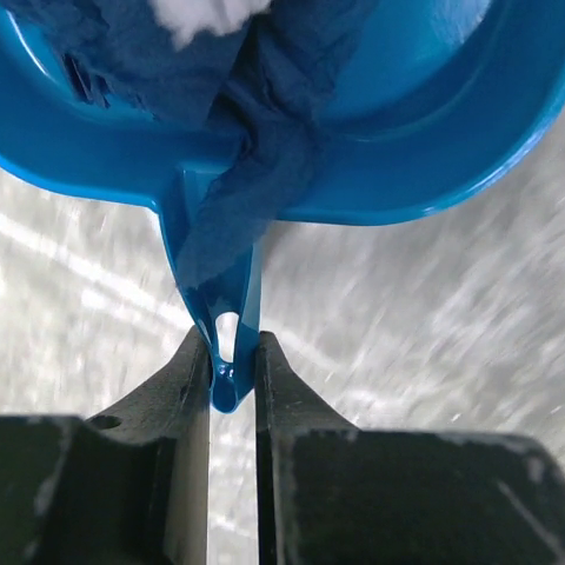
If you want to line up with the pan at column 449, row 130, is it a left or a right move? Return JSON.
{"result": "right"}
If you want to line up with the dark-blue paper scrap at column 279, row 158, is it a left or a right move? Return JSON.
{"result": "right"}
